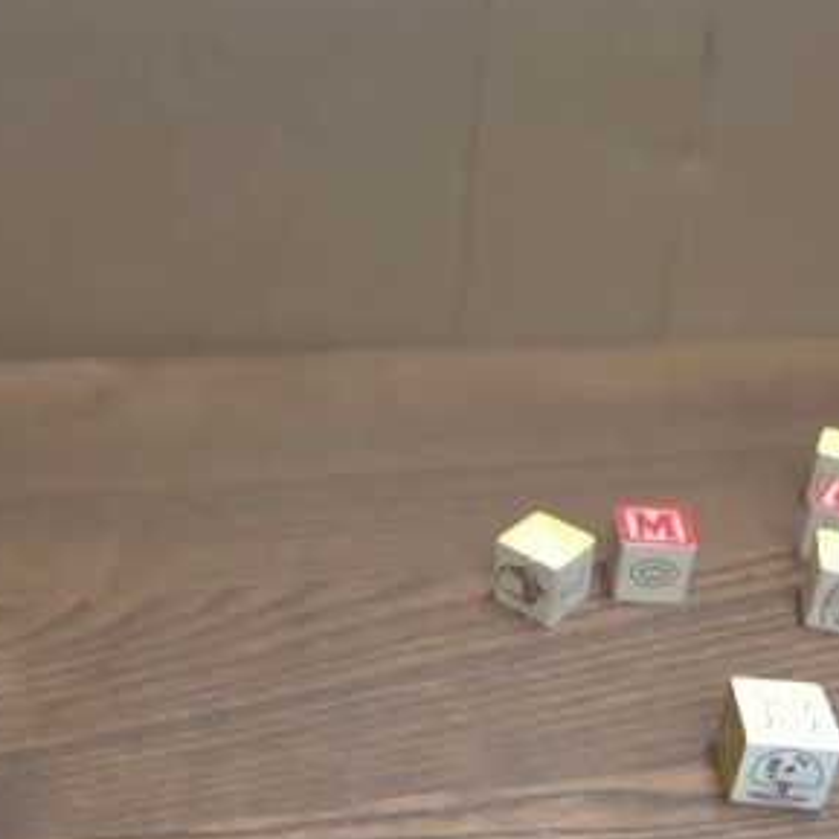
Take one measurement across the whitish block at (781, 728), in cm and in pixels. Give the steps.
Physical span ≈ 4.0 cm
Edges: (773, 806), (786, 682)
Span in pixels = √((786 - 773)² + (806 - 682)²) = 125 px
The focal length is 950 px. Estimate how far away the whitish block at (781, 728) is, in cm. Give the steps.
Depth = focal length · physical span / span in pixels = 950 · 4.0 / 125 = 30.4 cm
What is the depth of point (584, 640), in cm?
37.7
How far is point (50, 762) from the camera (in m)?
0.312
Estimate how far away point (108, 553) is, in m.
0.415
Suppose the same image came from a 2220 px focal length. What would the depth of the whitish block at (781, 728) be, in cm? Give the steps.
Depth = focal length · physical span / span in pixels = 2220 · 4.0 / 125 = 71.0 cm
